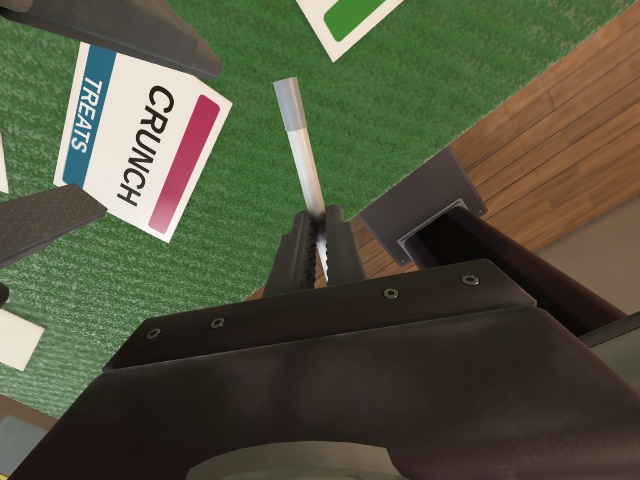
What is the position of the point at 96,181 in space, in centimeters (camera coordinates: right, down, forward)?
(-37.3, -9.8, 41.5)

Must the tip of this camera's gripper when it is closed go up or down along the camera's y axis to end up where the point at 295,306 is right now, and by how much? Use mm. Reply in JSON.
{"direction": "down", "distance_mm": 32}

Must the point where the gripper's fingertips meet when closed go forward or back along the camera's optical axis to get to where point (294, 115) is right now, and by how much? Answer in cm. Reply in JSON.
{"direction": "back", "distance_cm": 4.7}

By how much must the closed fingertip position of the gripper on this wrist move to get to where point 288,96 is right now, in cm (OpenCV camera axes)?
(-1.7, -6.4, -5.2)

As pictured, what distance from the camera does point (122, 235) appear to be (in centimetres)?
46.3

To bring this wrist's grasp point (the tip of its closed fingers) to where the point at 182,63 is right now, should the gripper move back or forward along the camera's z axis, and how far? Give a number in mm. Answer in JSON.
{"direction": "back", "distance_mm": 88}

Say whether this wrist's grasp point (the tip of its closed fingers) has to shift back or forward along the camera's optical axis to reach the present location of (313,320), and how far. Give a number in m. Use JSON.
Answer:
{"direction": "back", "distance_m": 0.120}

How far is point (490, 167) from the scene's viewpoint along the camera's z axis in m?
1.098

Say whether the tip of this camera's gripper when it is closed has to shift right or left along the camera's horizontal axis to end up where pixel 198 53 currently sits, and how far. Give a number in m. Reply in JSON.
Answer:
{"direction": "left", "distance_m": 0.051}

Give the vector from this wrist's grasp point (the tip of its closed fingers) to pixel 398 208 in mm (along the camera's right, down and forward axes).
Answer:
(294, -105, 748)

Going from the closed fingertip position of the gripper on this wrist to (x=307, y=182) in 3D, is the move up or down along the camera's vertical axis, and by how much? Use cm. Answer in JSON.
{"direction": "up", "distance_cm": 2.3}

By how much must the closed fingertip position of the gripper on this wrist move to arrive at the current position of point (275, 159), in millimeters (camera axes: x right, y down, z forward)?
(-72, -116, 213)

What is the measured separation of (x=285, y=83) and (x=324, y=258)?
0.113 meters

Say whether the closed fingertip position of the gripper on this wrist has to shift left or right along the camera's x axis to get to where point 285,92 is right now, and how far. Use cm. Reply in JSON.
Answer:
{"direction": "left", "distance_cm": 1.9}

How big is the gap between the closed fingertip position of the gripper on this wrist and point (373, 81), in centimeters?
27.7

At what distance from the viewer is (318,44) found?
33.2cm

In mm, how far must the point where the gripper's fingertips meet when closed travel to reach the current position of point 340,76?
271

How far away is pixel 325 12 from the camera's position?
0.315 metres
